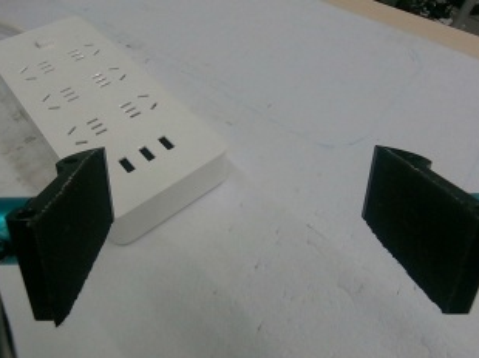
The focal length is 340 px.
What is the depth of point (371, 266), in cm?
19.0
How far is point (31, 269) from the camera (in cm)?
7.2
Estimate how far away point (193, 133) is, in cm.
21.1
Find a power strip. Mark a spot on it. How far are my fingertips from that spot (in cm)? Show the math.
Where the fingertips would meet: pixel (237, 204), depth ≈ 11.2 cm
Power strip: pixel (91, 99), depth ≈ 23.2 cm
Ahead = object depth - fingertip depth = 23.2 - 11.2 = 12.0 cm
Right of the fingertips ≈ -9.1 cm
Down from the fingertips ≈ -6.6 cm
Total distance = sqrt(ahead^2 + right^2 + down^2) = sqrt(12.0^2 + (-9.1)^2 + (-6.6)^2) = 16.4 cm
